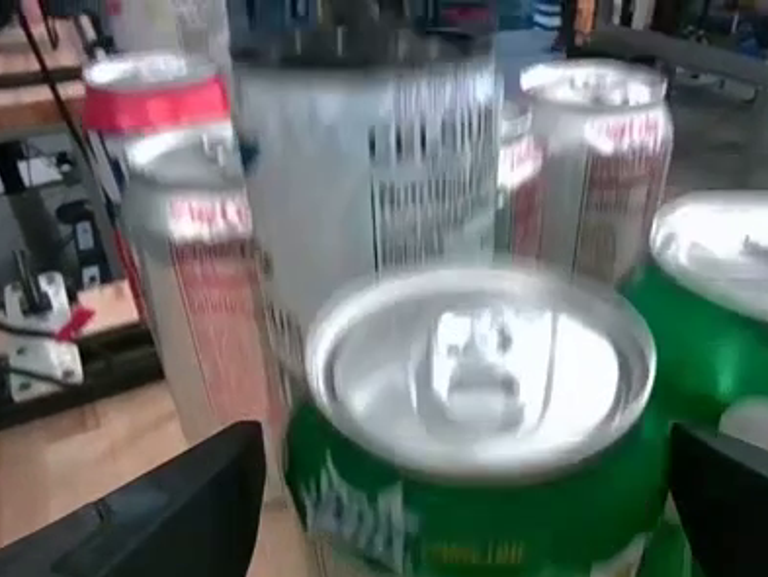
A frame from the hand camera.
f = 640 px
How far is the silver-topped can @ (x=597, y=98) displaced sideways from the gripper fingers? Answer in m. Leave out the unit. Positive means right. +0.050
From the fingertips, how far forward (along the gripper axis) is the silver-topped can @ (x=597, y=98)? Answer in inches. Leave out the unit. 5.5
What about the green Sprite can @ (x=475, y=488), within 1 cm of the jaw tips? No.
